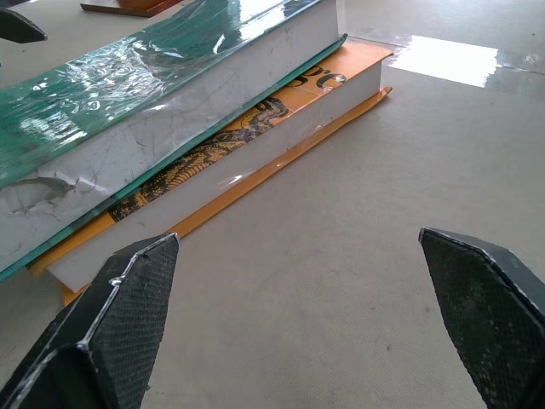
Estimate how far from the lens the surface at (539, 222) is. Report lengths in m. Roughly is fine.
0.14 m
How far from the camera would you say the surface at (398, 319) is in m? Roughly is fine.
0.13 m
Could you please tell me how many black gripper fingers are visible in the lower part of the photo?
Two gripper fingers
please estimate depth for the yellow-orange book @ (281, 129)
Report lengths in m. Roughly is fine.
0.19 m
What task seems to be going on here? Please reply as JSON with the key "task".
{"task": "picking up or handling books"}
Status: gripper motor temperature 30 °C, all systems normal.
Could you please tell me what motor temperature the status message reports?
30 °C
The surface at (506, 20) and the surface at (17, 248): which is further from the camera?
the surface at (506, 20)
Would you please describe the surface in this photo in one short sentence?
The surface is smooth, plain and greyish, with some bright reflections.
